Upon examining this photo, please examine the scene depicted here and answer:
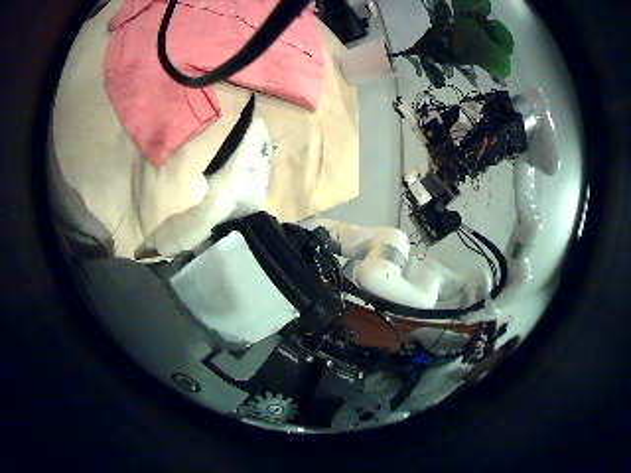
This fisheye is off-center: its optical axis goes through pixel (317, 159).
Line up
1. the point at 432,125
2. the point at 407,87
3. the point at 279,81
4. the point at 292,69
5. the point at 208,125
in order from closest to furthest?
the point at 432,125 → the point at 208,125 → the point at 279,81 → the point at 292,69 → the point at 407,87

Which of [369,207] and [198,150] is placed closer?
[198,150]

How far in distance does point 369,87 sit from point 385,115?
10.71 inches

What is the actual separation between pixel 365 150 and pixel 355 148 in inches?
19.66

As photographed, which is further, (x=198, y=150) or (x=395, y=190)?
(x=395, y=190)

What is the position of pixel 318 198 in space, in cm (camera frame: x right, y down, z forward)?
(0.2, 12.3, 46.9)

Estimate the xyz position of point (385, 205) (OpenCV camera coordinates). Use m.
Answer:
(0.520, 0.356, 1.061)

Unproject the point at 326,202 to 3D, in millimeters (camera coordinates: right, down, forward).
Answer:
(29, 146, 504)

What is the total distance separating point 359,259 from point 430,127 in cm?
34.0

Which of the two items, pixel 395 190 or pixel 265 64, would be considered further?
pixel 395 190

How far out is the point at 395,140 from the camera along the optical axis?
1.016m

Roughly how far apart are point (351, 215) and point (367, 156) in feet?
1.722

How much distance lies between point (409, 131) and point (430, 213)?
96.3cm

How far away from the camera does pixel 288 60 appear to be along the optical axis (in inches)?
14.21

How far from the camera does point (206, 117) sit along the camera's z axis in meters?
0.201

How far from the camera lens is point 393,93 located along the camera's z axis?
3.290ft

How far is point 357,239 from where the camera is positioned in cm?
33.1

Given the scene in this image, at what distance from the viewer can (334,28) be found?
106.1 cm

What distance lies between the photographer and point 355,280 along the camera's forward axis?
0.238 metres

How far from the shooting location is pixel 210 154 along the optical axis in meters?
0.228

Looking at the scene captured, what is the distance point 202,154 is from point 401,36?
1.524m

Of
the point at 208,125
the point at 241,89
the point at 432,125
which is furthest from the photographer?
the point at 241,89

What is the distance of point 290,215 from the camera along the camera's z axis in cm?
37.7
